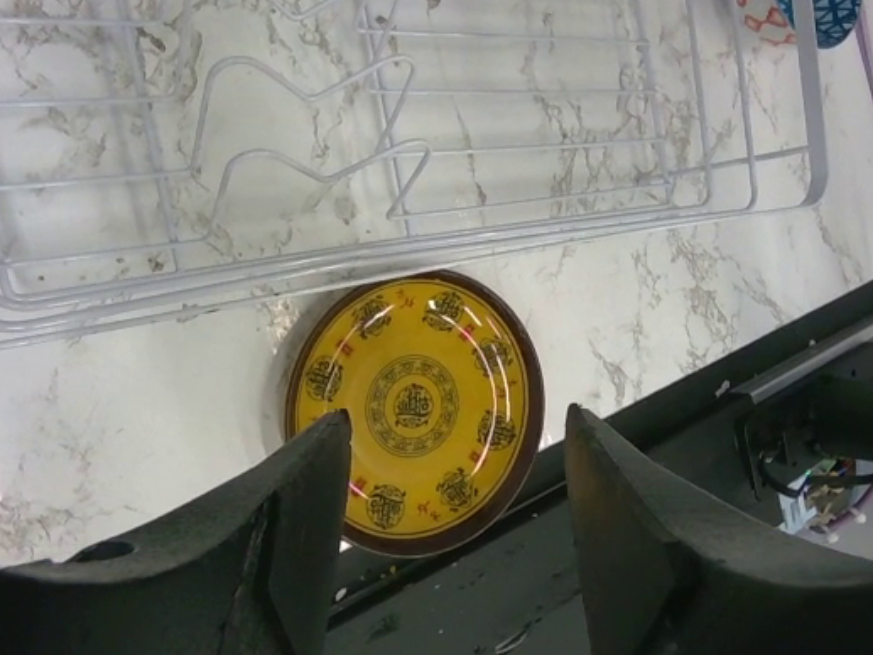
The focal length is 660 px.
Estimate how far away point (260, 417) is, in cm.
31.9
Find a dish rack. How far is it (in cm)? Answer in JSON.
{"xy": [168, 134], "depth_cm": 29.5}
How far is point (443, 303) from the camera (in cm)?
35.5
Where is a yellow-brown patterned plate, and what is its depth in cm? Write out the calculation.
Pixel: (426, 358)
Opposite edges: (353, 291), (489, 524)
Size in the image = sqrt((489 - 353)^2 + (524 - 291)^2) = 270 px
Physical size: about 14.9 cm
Distance = focal length * physical size / size in the image = 660 * 14.9 / 270 = 36.4 cm
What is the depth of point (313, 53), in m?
0.33
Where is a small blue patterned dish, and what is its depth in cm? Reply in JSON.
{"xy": [831, 19], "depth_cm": 47.8}
